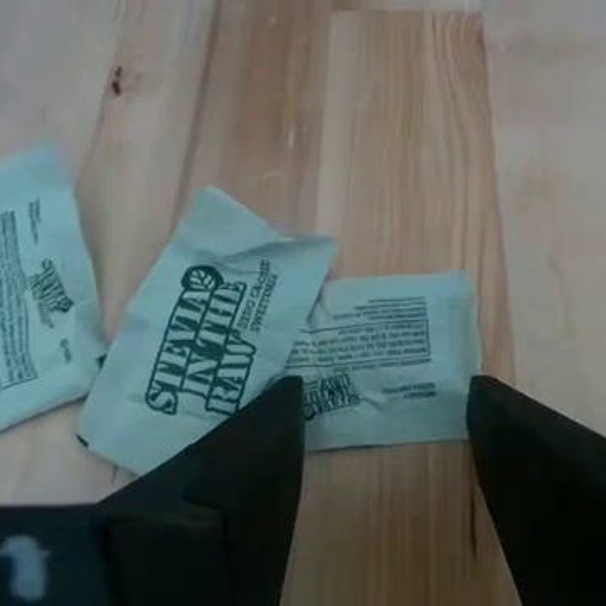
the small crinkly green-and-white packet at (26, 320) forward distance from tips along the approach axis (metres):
0.013
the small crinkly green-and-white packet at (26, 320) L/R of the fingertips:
left
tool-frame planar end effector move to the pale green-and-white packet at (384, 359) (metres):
left by 0.001, up by 0.006
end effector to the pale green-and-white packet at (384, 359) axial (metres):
0.008
